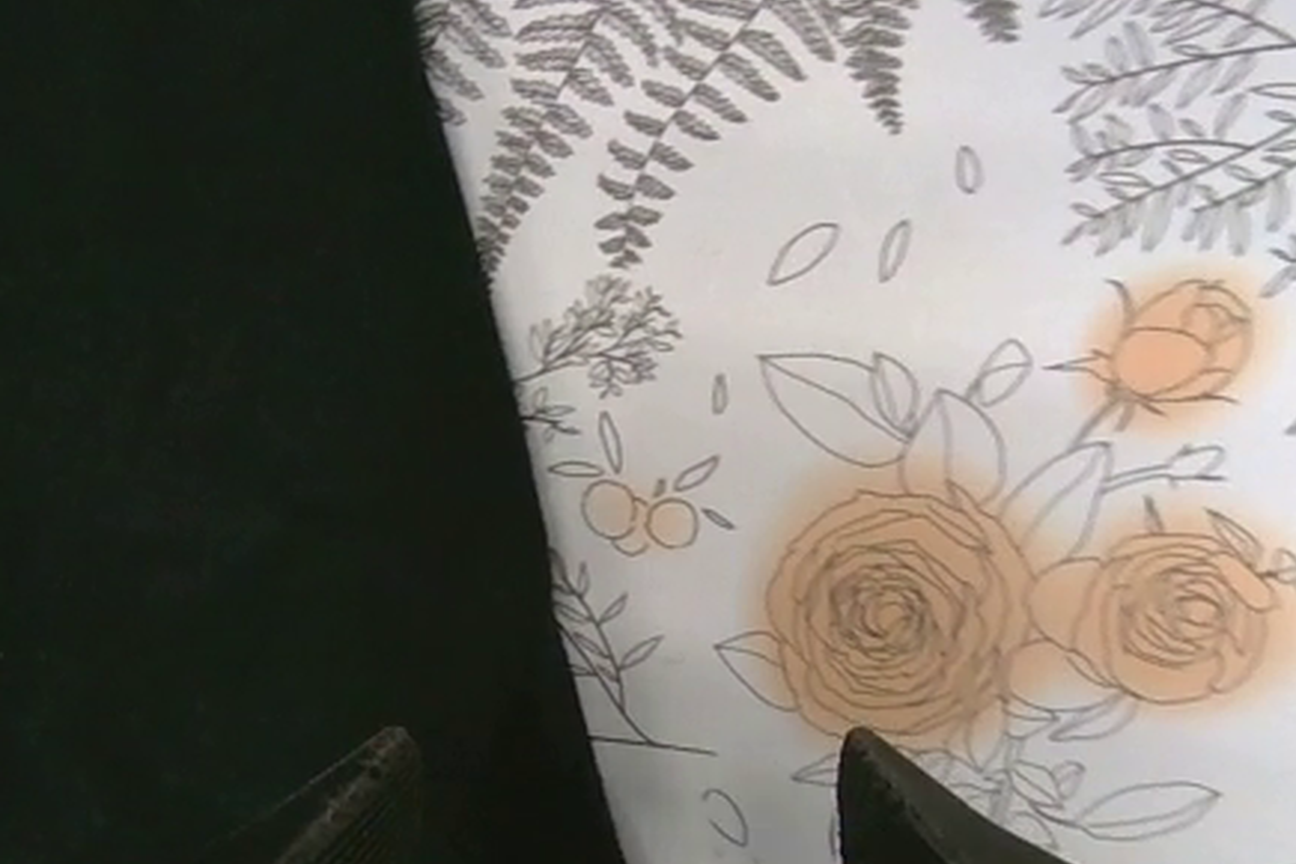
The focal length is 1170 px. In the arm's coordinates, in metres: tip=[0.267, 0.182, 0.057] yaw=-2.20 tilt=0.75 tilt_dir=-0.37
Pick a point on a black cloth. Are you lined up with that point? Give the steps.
Black cloth: at (114, 490)
Going straight down, the gripper lands at: (690, 683)
Error right in the image: about -0.100 m
Error up in the image: about 0.031 m
Image right, in the arm's axes = (cos(yaw), sin(yaw)) = (cos(-2.20), sin(-2.20)) = (-0.589, -0.808)
Image up, in the arm's axes = (-sin(yaw), cos(yaw)) = (0.808, -0.589)
Move = error right * image right + error up * image up = -0.100 * (-0.589, -0.808) + 0.031 * (0.808, -0.589) = (0.084, 0.063) m
New position = tip + move = (0.267, 0.182) + (0.084, 0.063) = (0.351, 0.245) m
Distance to move = sqrt(0.084^2 + 0.063^2) = 0.105 m
Lined up (within 0.02 m)? 0.105 >= 0.02, so no
